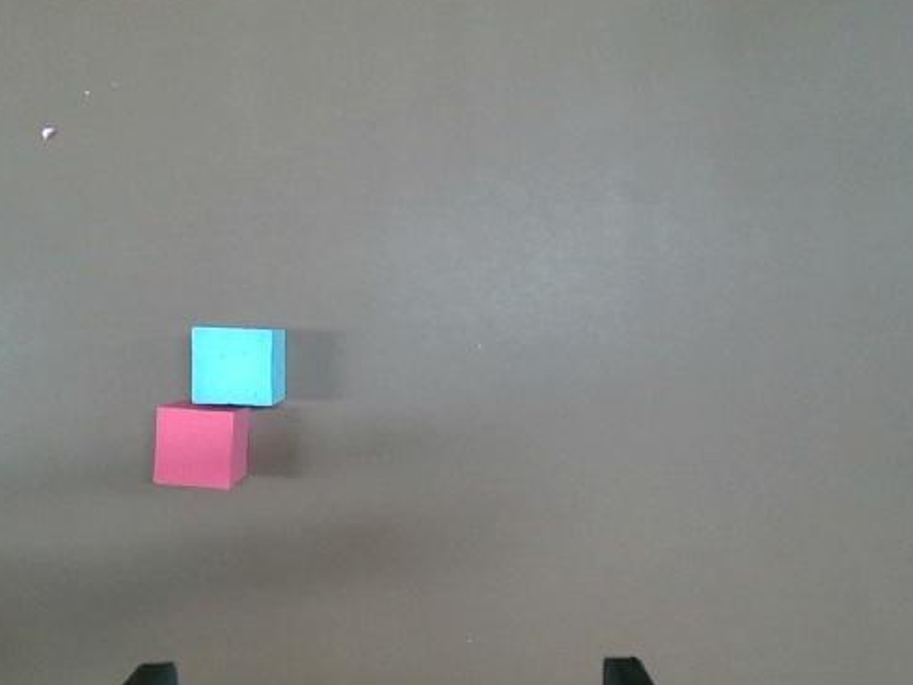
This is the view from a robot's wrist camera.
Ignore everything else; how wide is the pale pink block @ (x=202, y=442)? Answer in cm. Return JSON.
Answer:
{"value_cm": 7}
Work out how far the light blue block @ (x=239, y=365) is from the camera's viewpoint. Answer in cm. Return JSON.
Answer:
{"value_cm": 55}
